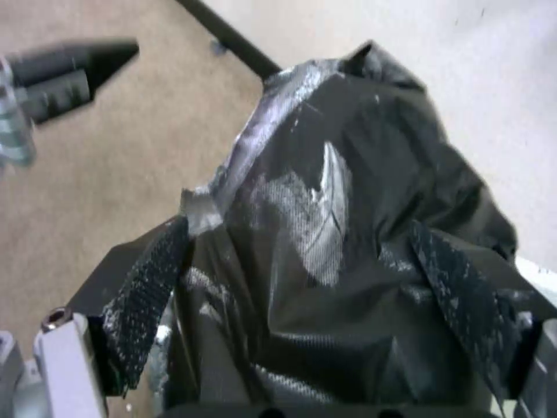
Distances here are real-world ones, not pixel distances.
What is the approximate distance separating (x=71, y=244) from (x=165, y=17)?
0.67 metres

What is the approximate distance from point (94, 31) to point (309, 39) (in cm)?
72.4

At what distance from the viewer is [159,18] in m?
0.94

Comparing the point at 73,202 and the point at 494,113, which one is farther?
the point at 73,202

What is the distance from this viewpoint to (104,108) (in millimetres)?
736

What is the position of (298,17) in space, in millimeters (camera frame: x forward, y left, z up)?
(604, -42, 312)

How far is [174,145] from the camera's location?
69.5cm

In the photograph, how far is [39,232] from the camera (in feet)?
1.86

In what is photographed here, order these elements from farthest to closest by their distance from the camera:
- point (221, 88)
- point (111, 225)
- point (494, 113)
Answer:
point (221, 88) > point (111, 225) > point (494, 113)

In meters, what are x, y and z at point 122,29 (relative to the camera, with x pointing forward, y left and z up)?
(0.902, 0.506, 0.440)

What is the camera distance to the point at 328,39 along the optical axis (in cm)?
57.0

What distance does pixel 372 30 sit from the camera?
0.49 metres

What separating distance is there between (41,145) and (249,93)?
51.8 cm

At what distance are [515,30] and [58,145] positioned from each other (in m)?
0.89

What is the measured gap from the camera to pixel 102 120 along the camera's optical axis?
0.72 meters

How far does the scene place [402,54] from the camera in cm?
47.2

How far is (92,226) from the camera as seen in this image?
0.58 metres

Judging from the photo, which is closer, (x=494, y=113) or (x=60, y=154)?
(x=494, y=113)

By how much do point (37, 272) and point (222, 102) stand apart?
0.50m

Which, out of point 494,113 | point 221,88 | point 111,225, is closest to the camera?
point 494,113

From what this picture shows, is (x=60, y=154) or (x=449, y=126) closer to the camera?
(x=449, y=126)

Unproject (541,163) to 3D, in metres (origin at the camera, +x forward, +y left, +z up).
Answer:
(0.391, -0.368, 0.050)

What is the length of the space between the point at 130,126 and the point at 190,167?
194mm
